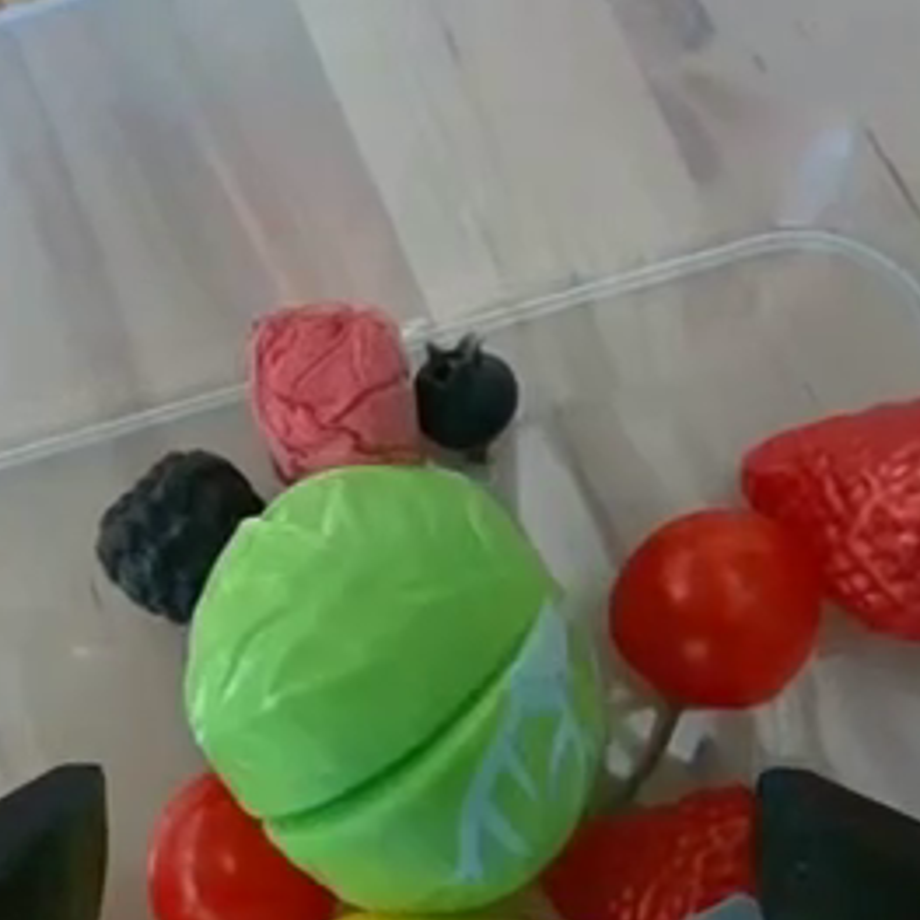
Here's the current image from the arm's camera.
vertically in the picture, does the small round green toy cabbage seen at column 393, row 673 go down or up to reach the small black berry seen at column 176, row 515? Up
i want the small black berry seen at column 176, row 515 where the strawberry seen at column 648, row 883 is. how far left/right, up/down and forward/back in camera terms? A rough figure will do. Right 2 inches, down 2 inches, back 1 inch
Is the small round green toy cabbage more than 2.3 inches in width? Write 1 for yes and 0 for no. 0
